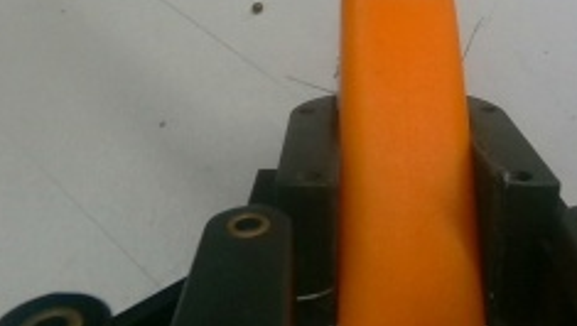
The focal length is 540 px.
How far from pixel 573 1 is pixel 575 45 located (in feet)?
0.100

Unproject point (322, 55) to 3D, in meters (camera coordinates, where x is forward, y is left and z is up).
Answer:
(0.244, -0.016, 0.050)

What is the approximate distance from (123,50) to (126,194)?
0.073 meters

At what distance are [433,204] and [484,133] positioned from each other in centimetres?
1.6

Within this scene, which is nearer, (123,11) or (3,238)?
(3,238)

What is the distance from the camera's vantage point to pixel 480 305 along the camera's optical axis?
81 millimetres

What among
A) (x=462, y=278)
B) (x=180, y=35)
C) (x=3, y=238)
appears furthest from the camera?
(x=180, y=35)

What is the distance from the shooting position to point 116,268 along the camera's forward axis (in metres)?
0.203

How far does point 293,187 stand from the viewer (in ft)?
0.256

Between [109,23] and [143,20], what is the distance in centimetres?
1.6

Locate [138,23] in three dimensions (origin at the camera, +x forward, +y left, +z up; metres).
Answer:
(0.257, 0.071, 0.067)

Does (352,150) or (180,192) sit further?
(180,192)

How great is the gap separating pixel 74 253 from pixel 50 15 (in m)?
0.123

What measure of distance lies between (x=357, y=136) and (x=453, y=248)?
24 mm

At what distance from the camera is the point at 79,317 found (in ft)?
0.208

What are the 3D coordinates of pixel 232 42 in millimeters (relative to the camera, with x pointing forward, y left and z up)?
(249, 26, 56)

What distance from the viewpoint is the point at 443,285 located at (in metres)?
0.080

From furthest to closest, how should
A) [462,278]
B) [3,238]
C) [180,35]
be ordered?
[180,35], [3,238], [462,278]

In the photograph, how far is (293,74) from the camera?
239 millimetres

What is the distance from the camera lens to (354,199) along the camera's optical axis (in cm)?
8.7

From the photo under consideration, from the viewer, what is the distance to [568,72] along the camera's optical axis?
233 mm

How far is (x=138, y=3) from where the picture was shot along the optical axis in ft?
0.863

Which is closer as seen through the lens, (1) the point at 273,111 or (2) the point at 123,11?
(1) the point at 273,111
